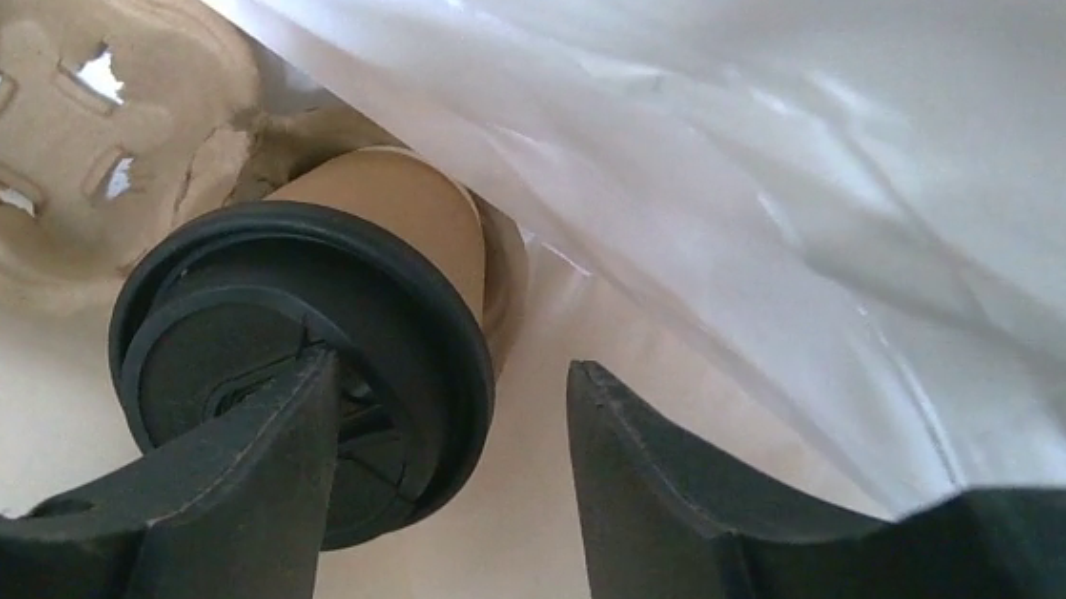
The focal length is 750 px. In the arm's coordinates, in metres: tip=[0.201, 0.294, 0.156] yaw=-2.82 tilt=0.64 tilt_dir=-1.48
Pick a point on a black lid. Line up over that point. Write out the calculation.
Black lid: at (258, 281)
Spot straight below the gripper: (442, 346)
Offset right in the image: about -0.037 m
Offset up in the image: about 0.018 m
Image right, in the arm's axes = (cos(yaw), sin(yaw)) = (cos(-2.82), sin(-2.82)) = (-0.949, -0.316)
Image up, in the arm's axes = (-sin(yaw), cos(yaw)) = (0.316, -0.949)
Move = offset right * image right + offset up * image up = -0.037 * (-0.949, -0.316) + 0.018 * (0.316, -0.949) = (0.041, -0.005) m
Target = tip + move = (0.201, 0.294) + (0.041, -0.005) = (0.242, 0.289) m
Distance to move = sqrt(0.041^2 + (-0.005)^2) = 0.041 m
Lined up already (within 0.02 m)? 0.041 >= 0.02, so no
